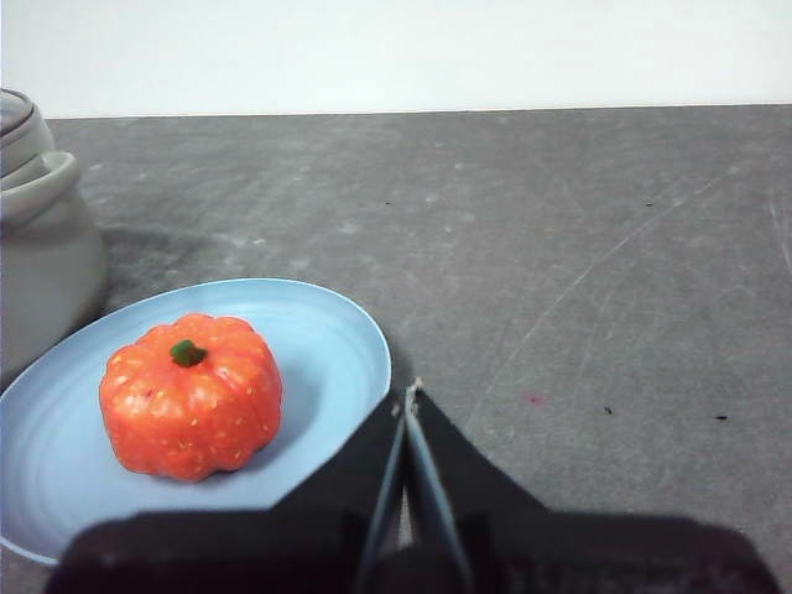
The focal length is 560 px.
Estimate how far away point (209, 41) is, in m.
0.744
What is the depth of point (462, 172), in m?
0.559
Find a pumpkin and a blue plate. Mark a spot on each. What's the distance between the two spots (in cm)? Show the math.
Pumpkin: at (191, 395), depth ≈ 23.6 cm
Blue plate: at (64, 483), depth ≈ 26.5 cm
Difference across the image ≈ 8.5 cm
Depth difference = 26.5 - 23.6 = 2.9 cm
Distance = sqrt(difference across the image^2 + depth difference^2) = sqrt(8.5^2 + 2.9^2) = 9.0 cm
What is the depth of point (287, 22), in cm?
71.3
